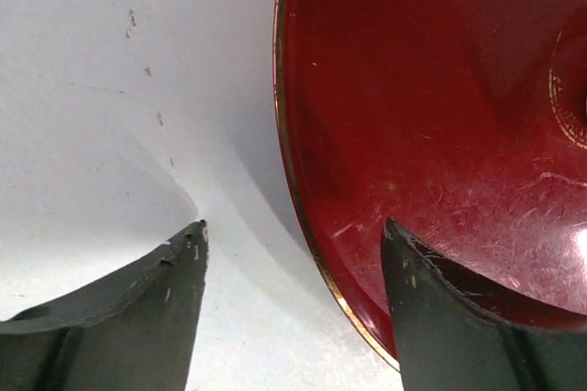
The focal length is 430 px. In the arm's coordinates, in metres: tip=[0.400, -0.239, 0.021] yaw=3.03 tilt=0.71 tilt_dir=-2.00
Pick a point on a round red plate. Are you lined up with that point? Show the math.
Round red plate: at (450, 32)
Spot straight below the gripper: (286, 225)
Offset right in the image ≈ 0.061 m
Offset up in the image ≈ 0.068 m
Image right, in the arm's axes = (cos(yaw), sin(yaw)) = (cos(3.03), sin(3.03)) = (-0.994, 0.111)
Image up, in the arm's axes = (-sin(yaw), cos(yaw)) = (-0.111, -0.994)
Move = offset right × image right + offset up × image up = 0.061 × (-0.994, 0.111) + 0.068 × (-0.111, -0.994) = (-0.068, -0.061) m
New position = tip + move = (0.400, -0.239) + (-0.068, -0.061) = (0.332, -0.300) m
Length of the move = √((-0.068)² + (-0.061)²) = 0.091 m
Lined up (within 0.02 m)? 0.091 ≥ 0.02, so no
